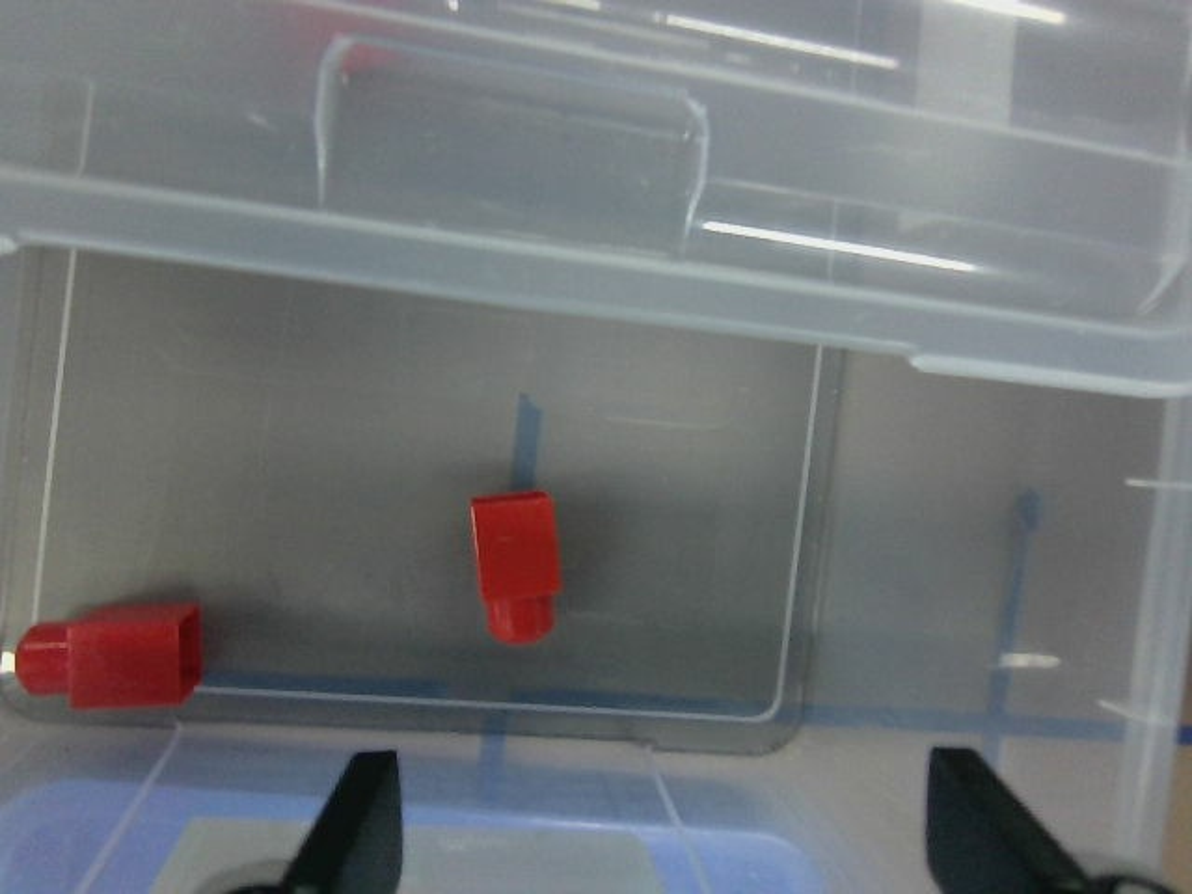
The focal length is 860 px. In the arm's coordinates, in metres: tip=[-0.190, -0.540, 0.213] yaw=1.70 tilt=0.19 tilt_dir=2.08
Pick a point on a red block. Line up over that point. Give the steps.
Red block: pixel (514, 535)
Going straight down, the gripper lands at: (556, 585)
Offset right in the picture ≈ -0.016 m
Offset up in the picture ≈ 0.019 m
Picture right, in the arm's axes = (cos(yaw), sin(yaw)) = (cos(1.70), sin(1.70)) = (-0.129, 0.992)
Picture up, in the arm's axes = (-sin(yaw), cos(yaw)) = (-0.992, -0.129)
Move = offset right × picture right + offset up × picture up = -0.016 × (-0.129, 0.992) + 0.019 × (-0.992, -0.129) = (-0.017, -0.018) m
Target = tip + move = (-0.190, -0.540) + (-0.017, -0.018) = (-0.207, -0.558) m
Length of the move = √((-0.017)² + (-0.018)²) = 0.025 m
Lined up before moving (within 0.02 m)? 0.025 ≥ 0.02, so no
